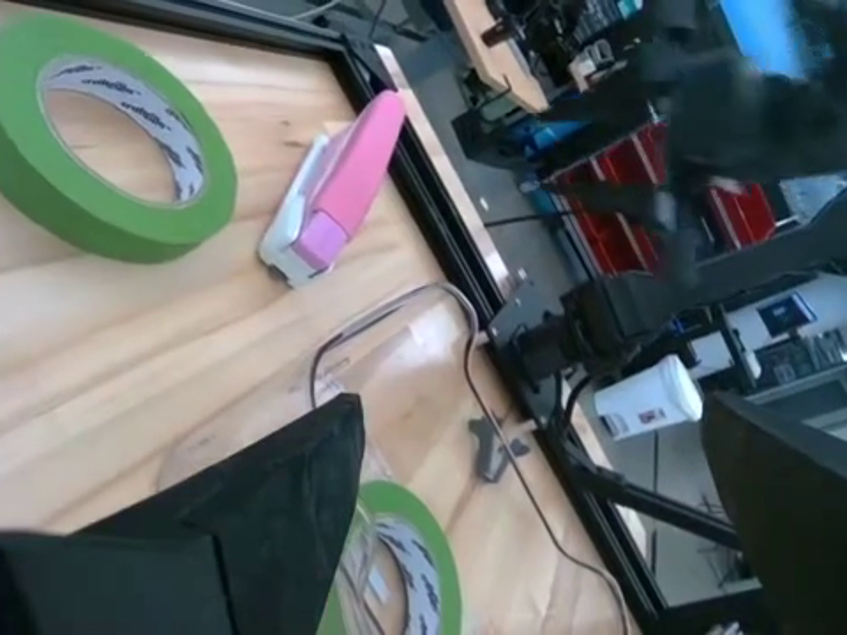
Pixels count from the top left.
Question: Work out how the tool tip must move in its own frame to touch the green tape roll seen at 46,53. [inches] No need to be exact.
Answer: Left: 8 inches / up: 3 inches / forward: 7 inches.

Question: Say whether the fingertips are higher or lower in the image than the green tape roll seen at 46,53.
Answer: Lower.

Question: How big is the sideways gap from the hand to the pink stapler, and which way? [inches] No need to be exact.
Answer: Left: 4 inches.

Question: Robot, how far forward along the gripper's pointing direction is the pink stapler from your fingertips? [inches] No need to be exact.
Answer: Roughly 11 inches.

